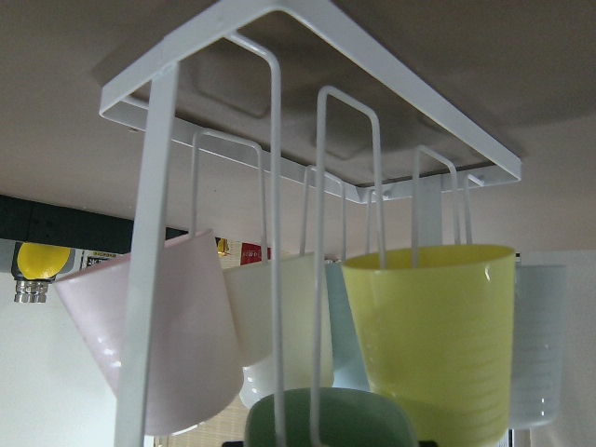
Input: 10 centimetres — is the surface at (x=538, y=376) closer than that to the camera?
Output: No
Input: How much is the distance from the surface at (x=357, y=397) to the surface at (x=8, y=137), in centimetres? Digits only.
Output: 28.2
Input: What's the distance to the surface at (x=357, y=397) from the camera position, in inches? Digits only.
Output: 6.8
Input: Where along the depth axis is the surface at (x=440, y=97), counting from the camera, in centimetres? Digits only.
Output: 20.5
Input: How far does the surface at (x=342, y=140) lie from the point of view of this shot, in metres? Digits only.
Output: 0.271
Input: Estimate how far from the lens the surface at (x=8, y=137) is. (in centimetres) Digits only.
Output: 29.3
